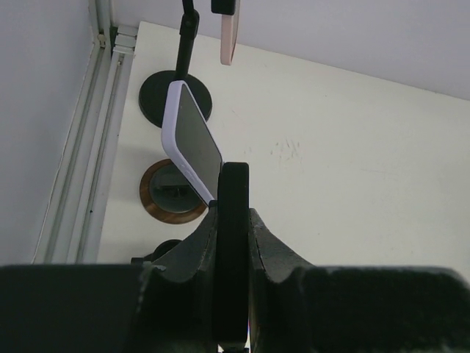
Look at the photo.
### Could you work out how far sideways the hand must move to line up with the brown-rimmed round disc located at (170, 195)?
left by 8.4 cm

### how far do the fingers have to go forward to get to the pink-edged phone located at (229, 37)
22.0 cm

### What is the lateral distance, with direction, from the gripper tips to the pink-edged phone located at (229, 37)?
left by 0.6 cm

### How much does the wrist need to advance for the fingertips to be even with the brown-rimmed round disc located at (170, 195)?
13.8 cm

### How far am I from the black rounded slab located at (233, 243), measured at the fingertips?
4.0 cm

